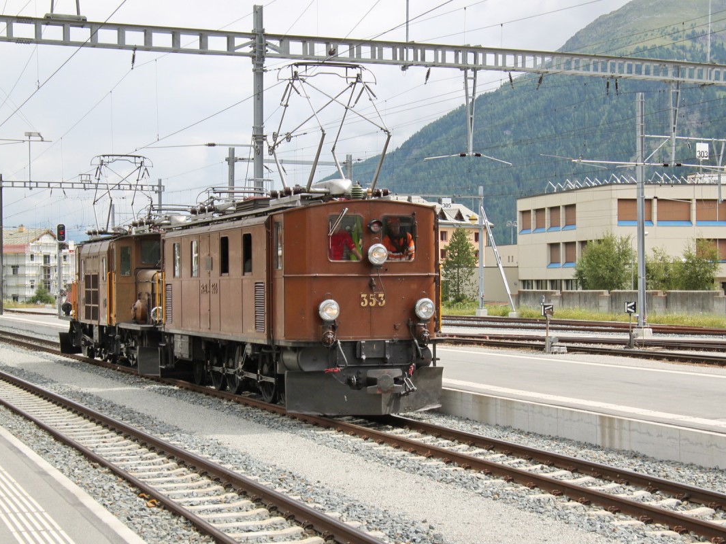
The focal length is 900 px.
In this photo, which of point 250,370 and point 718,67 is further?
point 718,67

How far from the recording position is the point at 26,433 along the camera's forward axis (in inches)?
534

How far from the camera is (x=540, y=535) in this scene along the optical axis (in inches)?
294

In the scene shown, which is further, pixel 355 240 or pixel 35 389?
pixel 35 389

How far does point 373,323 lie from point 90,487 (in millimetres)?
5330

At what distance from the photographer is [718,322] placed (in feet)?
121

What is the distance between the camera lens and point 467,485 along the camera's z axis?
9.37 m

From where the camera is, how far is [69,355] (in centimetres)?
2839

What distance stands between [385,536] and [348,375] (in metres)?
6.03

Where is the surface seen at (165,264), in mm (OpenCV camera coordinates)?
(-4241, -168, 19350)

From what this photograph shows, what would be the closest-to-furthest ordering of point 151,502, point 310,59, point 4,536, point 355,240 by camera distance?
1. point 4,536
2. point 151,502
3. point 355,240
4. point 310,59

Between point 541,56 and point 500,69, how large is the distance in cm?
130

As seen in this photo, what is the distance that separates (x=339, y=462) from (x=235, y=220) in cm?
591

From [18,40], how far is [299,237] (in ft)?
34.6

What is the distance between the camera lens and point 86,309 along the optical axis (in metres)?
26.7

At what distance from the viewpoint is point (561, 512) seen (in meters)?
8.13

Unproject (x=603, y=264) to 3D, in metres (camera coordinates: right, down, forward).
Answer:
(17.41, -0.52, 64.79)

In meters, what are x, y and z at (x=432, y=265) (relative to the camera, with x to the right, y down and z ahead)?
(1.10, -0.10, 14.21)

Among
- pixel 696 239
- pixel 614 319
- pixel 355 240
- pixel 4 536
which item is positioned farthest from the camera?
pixel 696 239

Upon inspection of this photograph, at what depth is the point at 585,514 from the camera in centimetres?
811

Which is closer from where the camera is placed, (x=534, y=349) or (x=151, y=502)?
(x=151, y=502)

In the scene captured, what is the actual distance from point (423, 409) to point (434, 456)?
2863 millimetres

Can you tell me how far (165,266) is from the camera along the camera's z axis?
19.4 m
